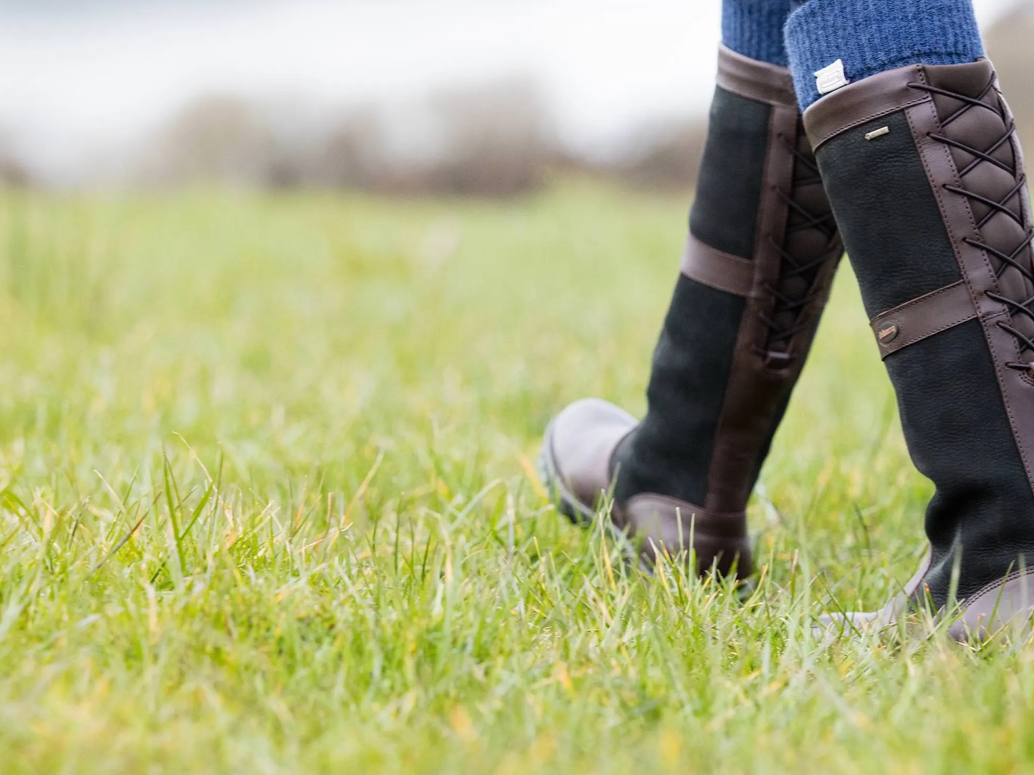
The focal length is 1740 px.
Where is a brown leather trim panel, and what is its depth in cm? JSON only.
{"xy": [1013, 386], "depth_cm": 115.9}
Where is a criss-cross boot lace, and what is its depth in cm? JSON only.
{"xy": [997, 212], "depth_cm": 116.1}
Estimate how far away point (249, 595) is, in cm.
106.6
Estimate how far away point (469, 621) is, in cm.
108.1
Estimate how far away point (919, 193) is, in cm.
114.7
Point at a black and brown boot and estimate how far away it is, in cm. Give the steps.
Location: (961, 343)
Edge pixels: (901, 70), (1026, 625)
Apparent span = √((1026 − 901)² + (625 − 70)²) = 569 px
Actual span ≈ 38.1 cm
Distance from the camera = focal length × actual span ÷ apparent span = 1740 × 38.1 ÷ 569 = 116.5 cm
